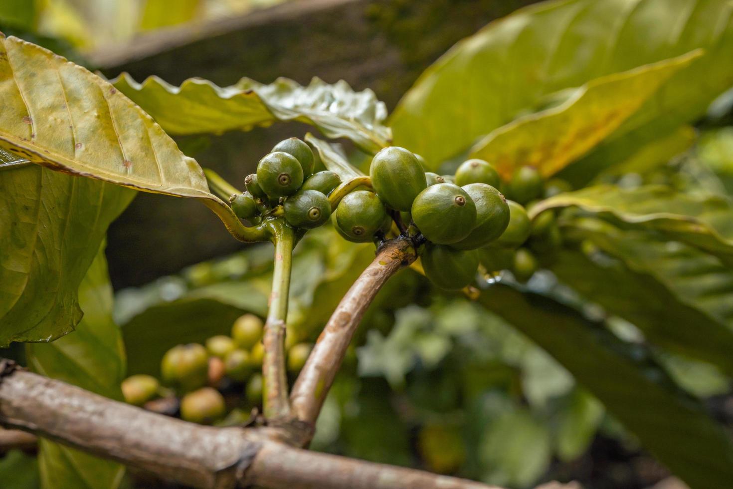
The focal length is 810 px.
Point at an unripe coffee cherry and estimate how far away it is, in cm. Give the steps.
Location: (444, 213)
Edges: (413, 202), (475, 223)
Size in the image = √((475 − 413)² + (223 − 202)²) = 65 px
Physical size ≈ 1.3 cm
Depth = focal length × physical size ÷ size in the image = 810 × 1.3 ÷ 65 = 16.2 cm
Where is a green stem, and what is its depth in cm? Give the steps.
Location: (277, 324)
Edges: (273, 418), (281, 220)
Size in the image = √((281 − 273)² + (418 − 220)²) = 198 px
Physical size ≈ 3.5 cm
Depth = focal length × physical size ÷ size in the image = 810 × 3.5 ÷ 198 = 14.3 cm
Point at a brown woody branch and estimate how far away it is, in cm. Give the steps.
Location: (344, 328)
Edges: (293, 413), (400, 237)
Size in the image = √((400 − 293)² + (413 − 237)²) = 206 px
Physical size ≈ 3.6 cm
Depth = focal length × physical size ÷ size in the image = 810 × 3.6 ÷ 206 = 14.2 cm
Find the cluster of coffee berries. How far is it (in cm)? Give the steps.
Location: (213, 374)
Edges: (126, 400), (309, 345)
Size in the image = √((309 − 126)² + (400 − 345)²) = 191 px
Physical size ≈ 6.5 cm
Depth = focal length × physical size ÷ size in the image = 810 × 6.5 ÷ 191 = 27.6 cm
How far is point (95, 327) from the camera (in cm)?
22.0
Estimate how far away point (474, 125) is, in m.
0.303
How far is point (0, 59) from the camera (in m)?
0.165
